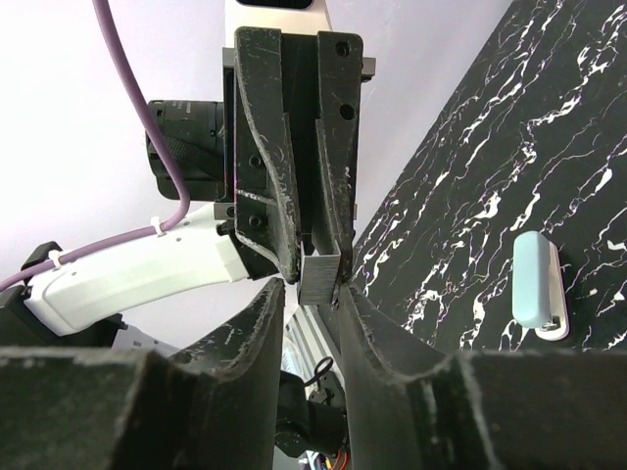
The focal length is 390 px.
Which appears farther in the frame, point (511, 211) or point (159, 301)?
point (159, 301)

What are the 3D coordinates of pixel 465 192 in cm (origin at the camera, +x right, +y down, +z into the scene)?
(21.4, -6.7, 55.1)

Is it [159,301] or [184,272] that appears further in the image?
[159,301]

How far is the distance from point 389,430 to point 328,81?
15.6 cm

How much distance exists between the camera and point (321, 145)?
163mm

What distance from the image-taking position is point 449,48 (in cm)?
68.8

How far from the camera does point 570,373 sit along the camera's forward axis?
33 millimetres

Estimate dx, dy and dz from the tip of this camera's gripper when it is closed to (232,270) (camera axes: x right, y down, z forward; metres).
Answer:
(-0.068, 0.007, 0.166)

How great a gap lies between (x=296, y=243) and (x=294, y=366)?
0.652 meters

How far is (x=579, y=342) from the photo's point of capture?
347 mm

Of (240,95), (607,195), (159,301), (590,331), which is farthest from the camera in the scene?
(159,301)

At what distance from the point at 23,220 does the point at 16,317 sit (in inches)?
16.62

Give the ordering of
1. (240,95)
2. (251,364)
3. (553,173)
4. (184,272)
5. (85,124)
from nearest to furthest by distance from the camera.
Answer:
1. (251,364)
2. (240,95)
3. (184,272)
4. (553,173)
5. (85,124)

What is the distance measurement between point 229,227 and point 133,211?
444mm

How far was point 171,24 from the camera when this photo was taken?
56.9 centimetres

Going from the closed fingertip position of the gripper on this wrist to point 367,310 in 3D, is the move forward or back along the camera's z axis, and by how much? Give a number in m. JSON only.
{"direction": "back", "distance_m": 0.043}

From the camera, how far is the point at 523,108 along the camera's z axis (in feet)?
1.723

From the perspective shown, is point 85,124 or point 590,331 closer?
point 590,331

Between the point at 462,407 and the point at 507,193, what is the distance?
0.512m

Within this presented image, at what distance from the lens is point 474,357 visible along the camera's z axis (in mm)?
34

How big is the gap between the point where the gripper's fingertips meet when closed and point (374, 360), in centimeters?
7.9

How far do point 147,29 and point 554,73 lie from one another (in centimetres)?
57.8

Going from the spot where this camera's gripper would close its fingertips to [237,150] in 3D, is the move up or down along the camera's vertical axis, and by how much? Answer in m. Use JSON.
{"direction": "up", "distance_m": 0.063}

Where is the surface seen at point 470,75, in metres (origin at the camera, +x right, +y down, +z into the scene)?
(0.266, -0.283, 0.659)

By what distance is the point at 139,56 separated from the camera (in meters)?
0.574

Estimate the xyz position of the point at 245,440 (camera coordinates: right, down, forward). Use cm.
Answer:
(-1.2, 3.5, 6.6)

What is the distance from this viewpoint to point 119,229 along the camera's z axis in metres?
0.668
